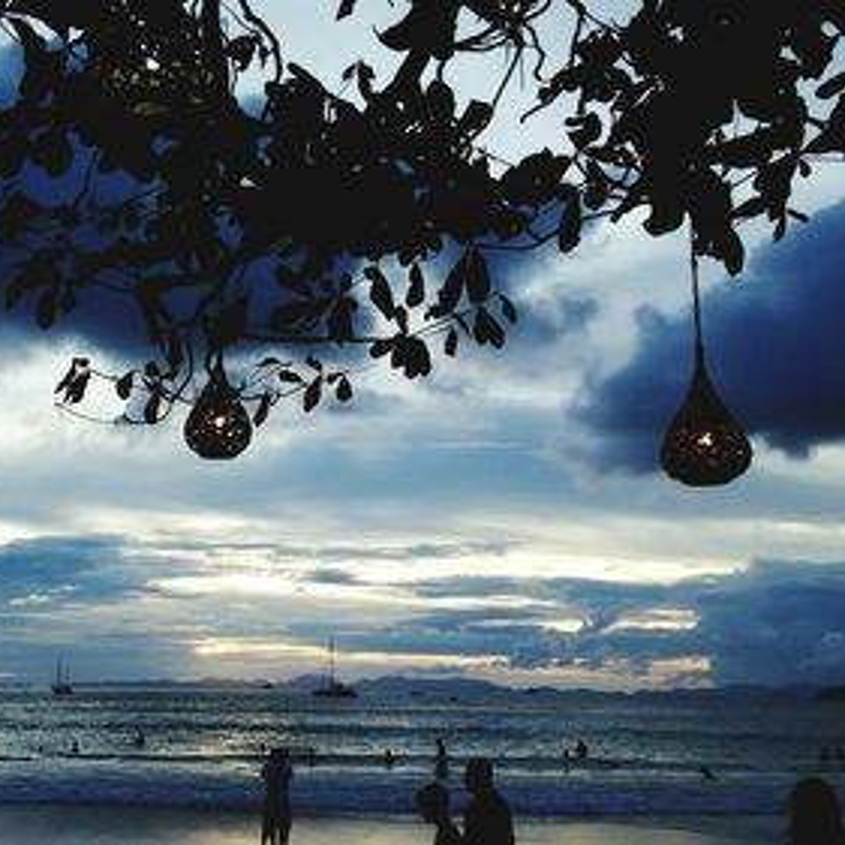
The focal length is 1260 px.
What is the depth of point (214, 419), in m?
4.398
